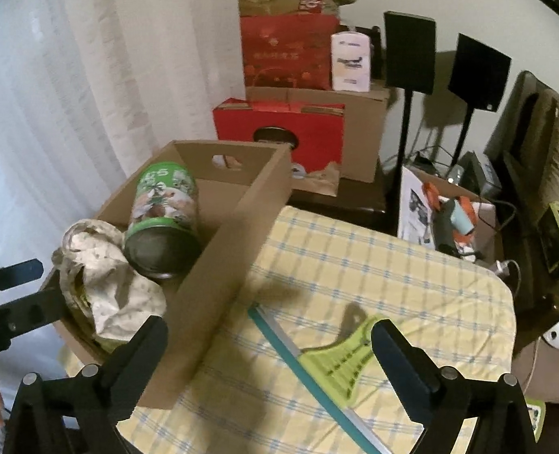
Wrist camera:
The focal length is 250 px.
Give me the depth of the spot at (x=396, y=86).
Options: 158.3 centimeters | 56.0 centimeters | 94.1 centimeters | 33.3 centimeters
56.0 centimeters
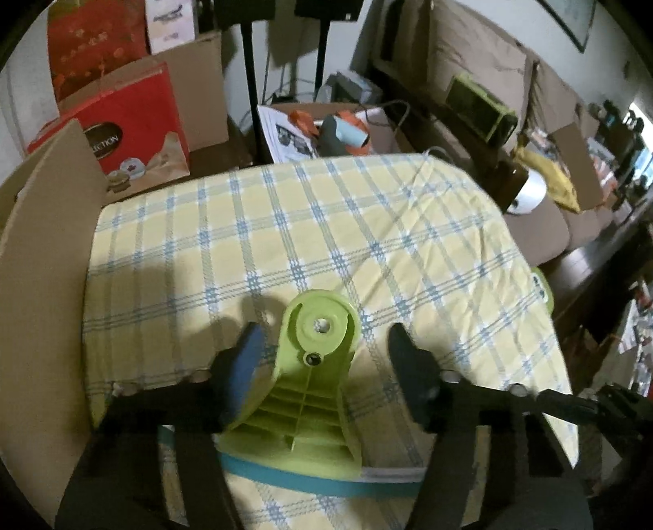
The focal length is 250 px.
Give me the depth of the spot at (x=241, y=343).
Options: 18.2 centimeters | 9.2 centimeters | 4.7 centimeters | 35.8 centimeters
9.2 centimeters
